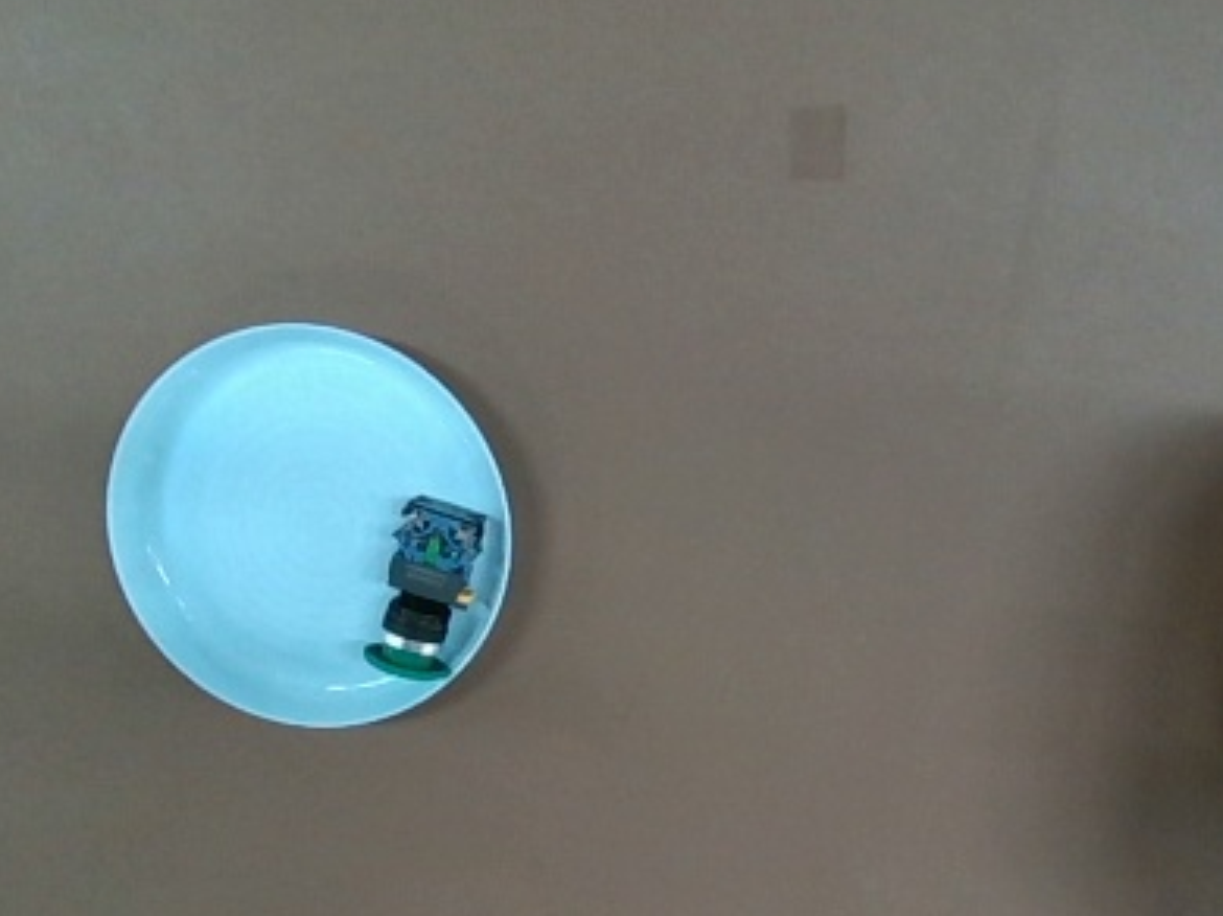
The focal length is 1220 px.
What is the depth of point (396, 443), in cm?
55.0
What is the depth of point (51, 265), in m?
0.539
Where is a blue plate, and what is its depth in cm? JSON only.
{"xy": [261, 537], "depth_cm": 56.2}
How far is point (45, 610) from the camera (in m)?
0.578
